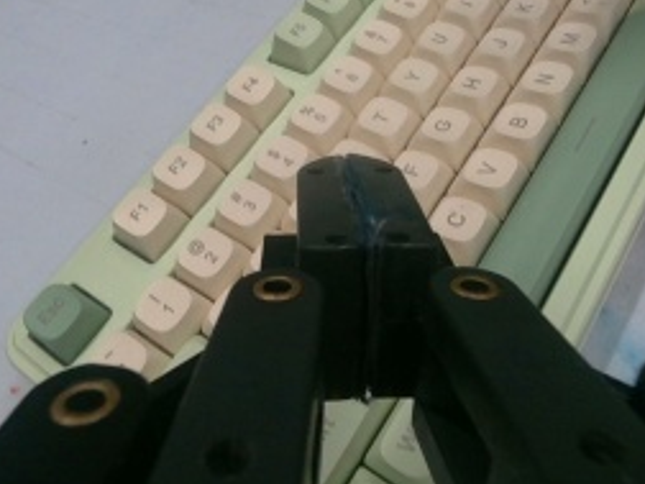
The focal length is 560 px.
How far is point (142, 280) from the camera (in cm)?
16.8
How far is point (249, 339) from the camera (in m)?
0.07
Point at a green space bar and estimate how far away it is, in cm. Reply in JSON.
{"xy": [538, 231], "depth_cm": 14.5}
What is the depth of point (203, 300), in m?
0.15
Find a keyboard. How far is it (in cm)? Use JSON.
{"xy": [492, 60], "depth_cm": 17.8}
